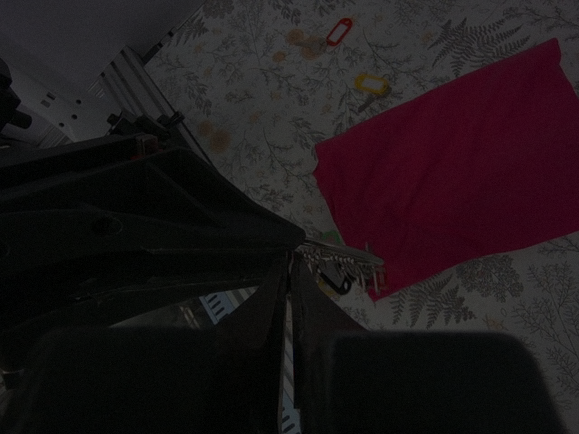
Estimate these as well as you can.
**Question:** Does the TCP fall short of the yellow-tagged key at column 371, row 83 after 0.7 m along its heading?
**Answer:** No.

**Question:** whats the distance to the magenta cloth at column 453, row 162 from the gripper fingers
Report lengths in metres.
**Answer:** 0.336

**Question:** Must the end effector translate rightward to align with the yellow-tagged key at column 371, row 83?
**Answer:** Yes.

